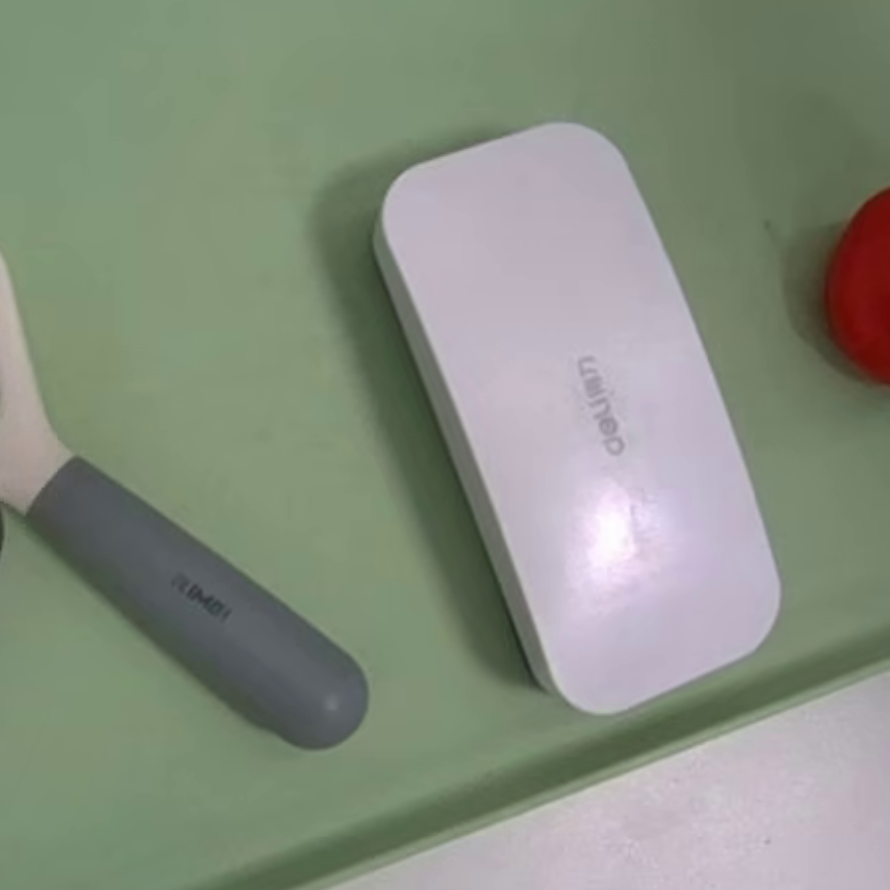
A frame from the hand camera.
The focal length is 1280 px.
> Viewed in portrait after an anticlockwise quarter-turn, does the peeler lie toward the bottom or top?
Bottom
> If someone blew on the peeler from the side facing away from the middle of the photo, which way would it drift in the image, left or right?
Right
